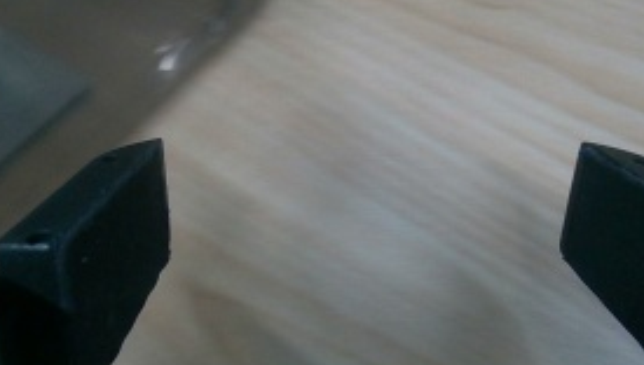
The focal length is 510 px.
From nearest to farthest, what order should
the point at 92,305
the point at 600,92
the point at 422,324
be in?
the point at 92,305
the point at 422,324
the point at 600,92

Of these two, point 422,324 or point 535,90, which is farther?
point 535,90

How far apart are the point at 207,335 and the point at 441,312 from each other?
0.05 metres

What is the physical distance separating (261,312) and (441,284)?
4.2cm

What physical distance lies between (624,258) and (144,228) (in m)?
0.08

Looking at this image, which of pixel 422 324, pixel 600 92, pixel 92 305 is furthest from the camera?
pixel 600 92

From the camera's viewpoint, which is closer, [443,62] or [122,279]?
[122,279]

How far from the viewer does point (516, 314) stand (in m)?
0.12

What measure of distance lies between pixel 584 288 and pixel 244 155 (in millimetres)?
90

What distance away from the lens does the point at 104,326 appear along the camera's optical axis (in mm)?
72

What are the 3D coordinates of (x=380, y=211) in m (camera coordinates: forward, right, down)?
(0.130, 0.015, 0.007)

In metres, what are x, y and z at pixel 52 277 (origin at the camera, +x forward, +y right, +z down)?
(0.062, -0.033, 0.011)

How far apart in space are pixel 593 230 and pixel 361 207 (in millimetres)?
56

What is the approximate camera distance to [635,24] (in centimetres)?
15.9

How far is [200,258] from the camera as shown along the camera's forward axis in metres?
0.13

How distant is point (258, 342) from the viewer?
4.56 inches

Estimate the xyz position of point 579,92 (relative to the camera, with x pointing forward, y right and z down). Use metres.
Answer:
(0.146, 0.075, -0.026)

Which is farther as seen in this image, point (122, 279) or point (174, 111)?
point (174, 111)

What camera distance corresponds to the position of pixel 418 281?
0.12m

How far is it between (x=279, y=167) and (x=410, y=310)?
0.05 metres

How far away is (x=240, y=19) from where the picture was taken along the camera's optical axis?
16.7 centimetres

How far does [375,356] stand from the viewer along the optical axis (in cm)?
11.3

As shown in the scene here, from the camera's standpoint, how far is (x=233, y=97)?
0.495 ft
